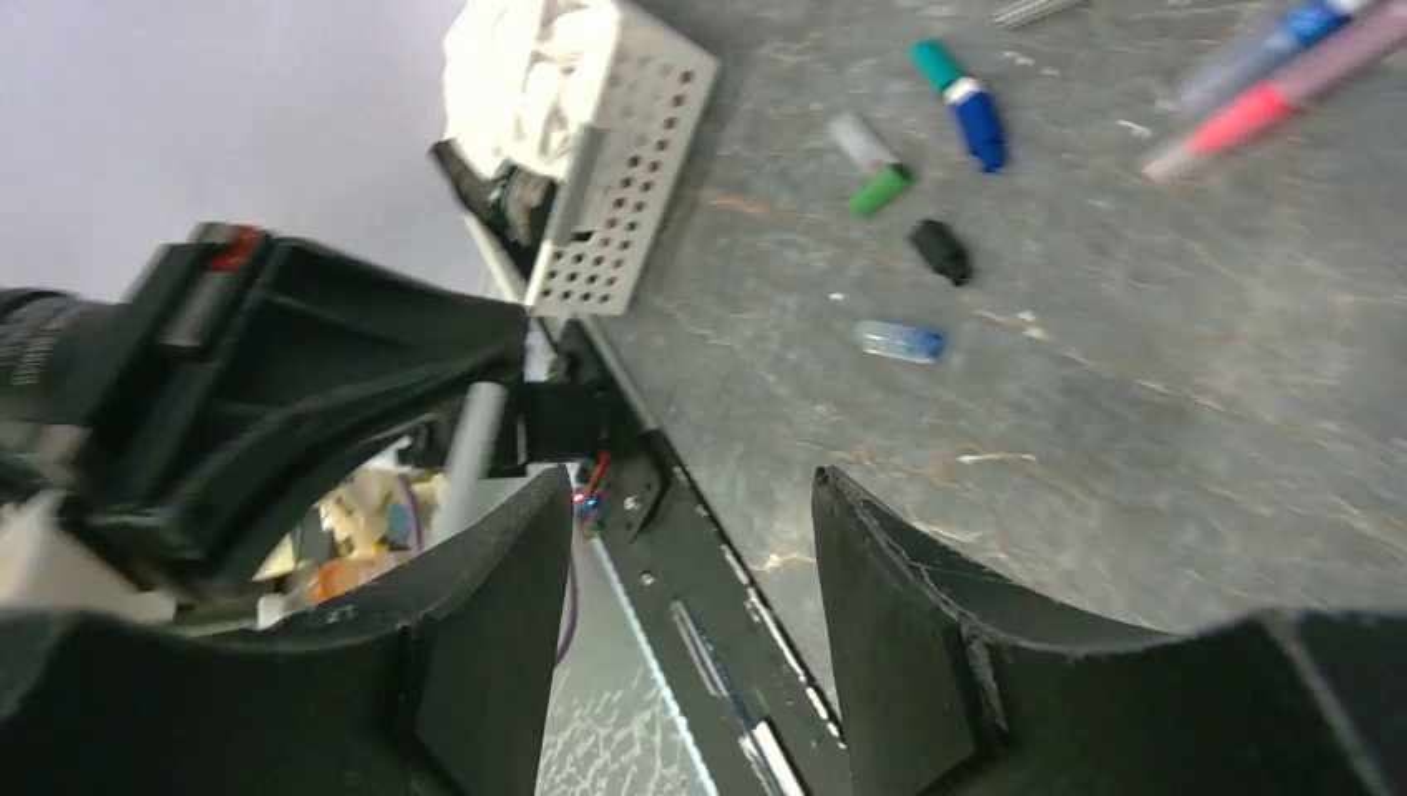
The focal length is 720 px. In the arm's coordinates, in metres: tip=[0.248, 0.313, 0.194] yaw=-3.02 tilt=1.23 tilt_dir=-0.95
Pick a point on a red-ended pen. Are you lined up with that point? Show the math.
Red-ended pen: at (1369, 37)
Spot straight below the gripper: (1104, 471)
Error right in the picture ≈ 0.080 m
Error up in the picture ≈ 0.121 m
Picture right, in the arm's axes = (cos(yaw), sin(yaw)) = (cos(-3.02), sin(-3.02)) = (-0.993, -0.121)
Picture up, in the arm's axes = (-sin(yaw), cos(yaw)) = (0.121, -0.993)
Move = error right × picture right + error up × picture up = 0.080 × (-0.993, -0.121) + 0.121 × (0.121, -0.993) = (-0.065, -0.130) m
New position = tip + move = (0.248, 0.313) + (-0.065, -0.130) = (0.183, 0.183) m
Distance to move = √((-0.065)² + (-0.130)²) = 0.145 m
Lined up (within 0.02 m)? 0.145 ≥ 0.02, so no
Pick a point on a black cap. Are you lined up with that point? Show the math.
Black cap: at (939, 247)
Spot straight below the gripper: (1104, 471)
Error right in the picture ≈ -0.060 m
Error up in the picture ≈ 0.096 m
Picture right, in the arm's axes = (cos(yaw), sin(yaw)) = (cos(-3.02), sin(-3.02)) = (-0.993, -0.121)
Picture up, in the arm's axes = (-sin(yaw), cos(yaw)) = (0.121, -0.993)
Move = error right × picture right + error up × picture up = -0.060 × (-0.993, -0.121) + 0.096 × (0.121, -0.993) = (0.071, -0.088) m
New position = tip + move = (0.248, 0.313) + (0.071, -0.088) = (0.319, 0.225) m
Distance to move = √(0.071² + (-0.088)²) = 0.113 m
Lined up (within 0.02 m)? 0.113 ≥ 0.02, so no
